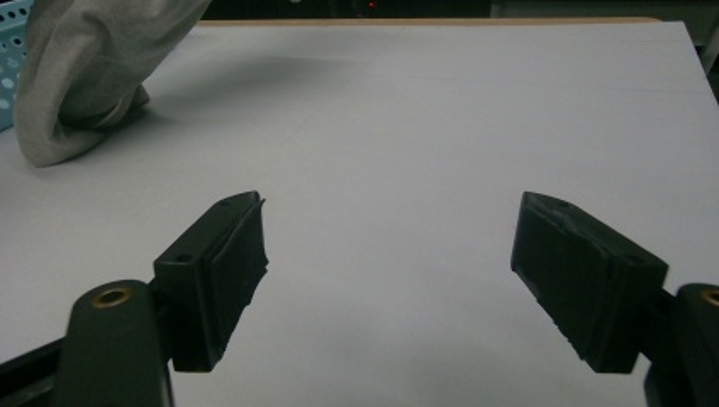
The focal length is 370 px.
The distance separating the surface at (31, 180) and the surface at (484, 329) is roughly 34 cm.
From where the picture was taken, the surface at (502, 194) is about 20 cm away.
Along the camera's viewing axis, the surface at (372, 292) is 17 cm out.
